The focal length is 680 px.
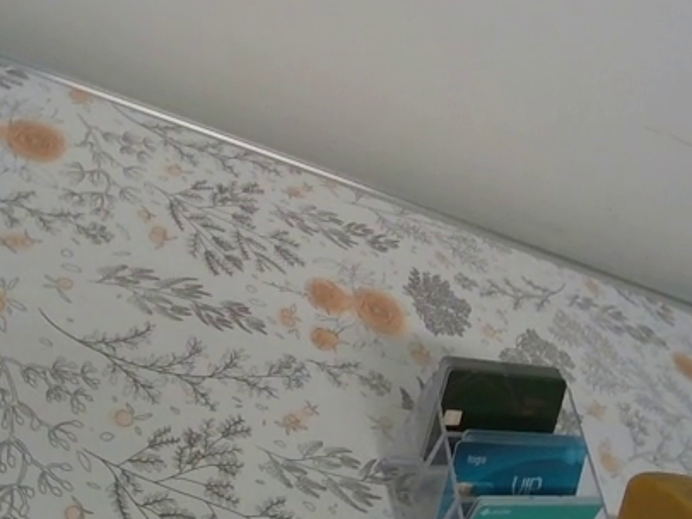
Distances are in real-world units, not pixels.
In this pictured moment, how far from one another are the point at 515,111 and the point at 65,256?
15.69 inches

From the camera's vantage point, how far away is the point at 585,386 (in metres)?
0.539

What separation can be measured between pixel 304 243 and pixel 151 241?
11.8 centimetres

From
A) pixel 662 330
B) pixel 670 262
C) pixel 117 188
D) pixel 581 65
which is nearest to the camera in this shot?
pixel 117 188

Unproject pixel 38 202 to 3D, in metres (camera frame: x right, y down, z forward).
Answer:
(-0.190, -0.036, 0.399)

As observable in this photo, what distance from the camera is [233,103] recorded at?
57.6cm

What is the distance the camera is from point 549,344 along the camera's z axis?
1.812 feet

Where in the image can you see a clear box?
(506,501)

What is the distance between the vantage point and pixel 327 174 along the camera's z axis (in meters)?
0.565

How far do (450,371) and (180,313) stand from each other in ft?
0.525

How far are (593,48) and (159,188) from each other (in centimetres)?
36.2

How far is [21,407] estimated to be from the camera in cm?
31.3

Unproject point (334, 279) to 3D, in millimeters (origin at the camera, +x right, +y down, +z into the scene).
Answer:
(-9, 14, 482)

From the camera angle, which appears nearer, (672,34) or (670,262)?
(672,34)

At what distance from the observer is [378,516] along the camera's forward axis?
373 mm

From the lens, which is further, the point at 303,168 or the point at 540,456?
the point at 303,168

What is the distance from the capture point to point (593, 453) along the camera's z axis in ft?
1.613

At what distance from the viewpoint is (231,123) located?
1.942 ft
